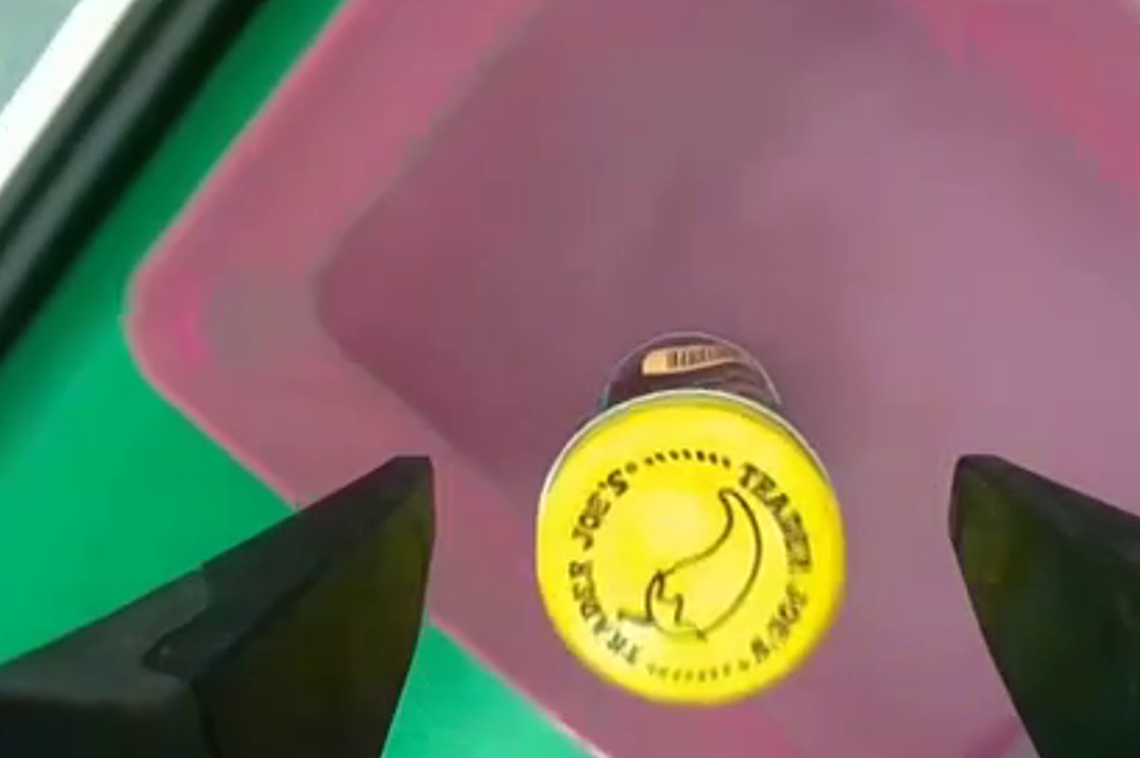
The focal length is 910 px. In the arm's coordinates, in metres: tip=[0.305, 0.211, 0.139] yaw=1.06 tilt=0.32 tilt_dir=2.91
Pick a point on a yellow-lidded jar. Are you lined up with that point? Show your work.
Yellow-lidded jar: at (689, 553)
Spot straight below the gripper: (700, 450)
Gap right in the picture ≈ -0.002 m
Gap up in the picture ≈ -0.017 m
Picture right, in the arm's axes = (cos(yaw), sin(yaw)) = (cos(1.06), sin(1.06)) = (0.489, 0.872)
Picture up, in the arm's axes = (-sin(yaw), cos(yaw)) = (-0.872, 0.489)
Move = gap right × picture right + gap up × picture up = -0.002 × (0.489, 0.872) + (-0.017) × (-0.872, 0.489) = (0.014, -0.010) m
New position = tip + move = (0.305, 0.211) + (0.014, -0.010) = (0.319, 0.201) m
Distance to move = √(0.014² + (-0.010)²) = 0.017 m
Lined up (within 0.02 m)? 0.017 < 0.02, so yes
